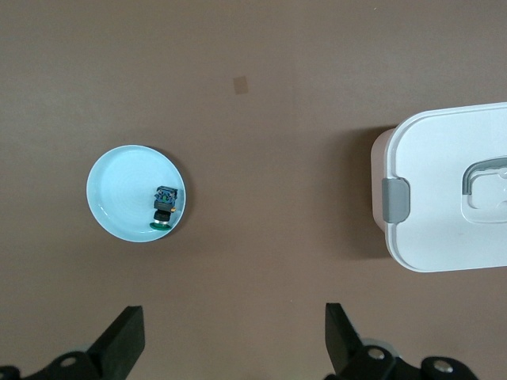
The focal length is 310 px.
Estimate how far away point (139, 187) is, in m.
0.581
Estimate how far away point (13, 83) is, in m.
0.549
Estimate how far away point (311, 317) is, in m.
0.632
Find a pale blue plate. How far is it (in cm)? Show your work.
Location: (125, 177)
Edges: (86, 193), (184, 193)
Span in pixels = 184 - 86 = 98 px
Actual span ≈ 18.3 cm
Depth = focal length × actual span / span in pixels = 310 × 18.3 / 98 = 57.9 cm
